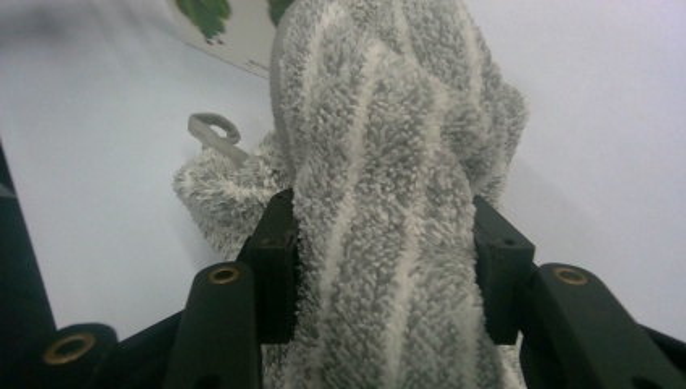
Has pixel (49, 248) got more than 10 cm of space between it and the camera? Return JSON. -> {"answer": true}
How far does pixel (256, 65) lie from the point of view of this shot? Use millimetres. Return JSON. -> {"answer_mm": 243}
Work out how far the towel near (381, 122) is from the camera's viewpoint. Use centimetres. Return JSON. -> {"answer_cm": 7.2}
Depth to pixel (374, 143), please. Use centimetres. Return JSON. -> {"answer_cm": 7.2}
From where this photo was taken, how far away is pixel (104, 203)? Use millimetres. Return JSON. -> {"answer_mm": 210}
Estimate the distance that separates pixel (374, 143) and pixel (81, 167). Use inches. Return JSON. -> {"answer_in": 9.1}
